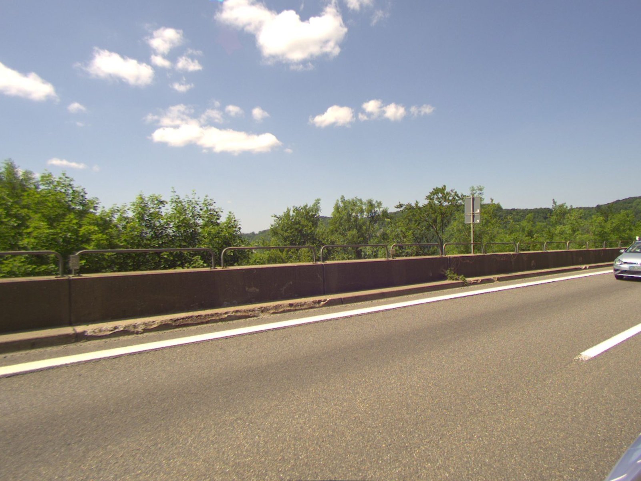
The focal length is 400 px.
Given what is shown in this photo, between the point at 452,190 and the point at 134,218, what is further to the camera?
the point at 452,190

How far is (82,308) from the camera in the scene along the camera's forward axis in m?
6.36

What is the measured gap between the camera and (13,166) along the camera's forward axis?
12.8 metres

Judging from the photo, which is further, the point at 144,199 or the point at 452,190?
the point at 452,190

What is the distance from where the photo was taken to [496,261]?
46.1 feet

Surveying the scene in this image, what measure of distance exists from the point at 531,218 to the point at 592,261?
47.6 feet

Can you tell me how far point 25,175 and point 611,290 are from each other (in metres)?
17.8

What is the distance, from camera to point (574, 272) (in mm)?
15457

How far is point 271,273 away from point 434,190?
23068 mm

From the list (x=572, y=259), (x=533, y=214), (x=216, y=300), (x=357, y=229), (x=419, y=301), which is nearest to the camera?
(x=216, y=300)

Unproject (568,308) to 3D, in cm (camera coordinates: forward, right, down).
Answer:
(818, 521, 137)

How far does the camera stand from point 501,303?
878 cm

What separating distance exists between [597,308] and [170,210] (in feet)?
43.8

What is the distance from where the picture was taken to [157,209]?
13.8 meters

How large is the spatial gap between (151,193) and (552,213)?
49604 millimetres

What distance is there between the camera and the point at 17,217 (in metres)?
10.9

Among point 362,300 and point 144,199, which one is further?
point 144,199

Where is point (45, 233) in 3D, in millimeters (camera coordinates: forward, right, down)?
(11992, -8092, -213)

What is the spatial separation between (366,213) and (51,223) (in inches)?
847

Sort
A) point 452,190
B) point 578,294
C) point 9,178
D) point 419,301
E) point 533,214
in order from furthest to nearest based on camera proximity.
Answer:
point 533,214, point 452,190, point 9,178, point 578,294, point 419,301

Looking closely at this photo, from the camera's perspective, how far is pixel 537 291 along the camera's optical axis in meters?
10.5

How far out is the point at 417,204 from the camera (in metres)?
29.8

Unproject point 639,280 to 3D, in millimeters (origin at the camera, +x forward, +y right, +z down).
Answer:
(13131, 10845, 1308)
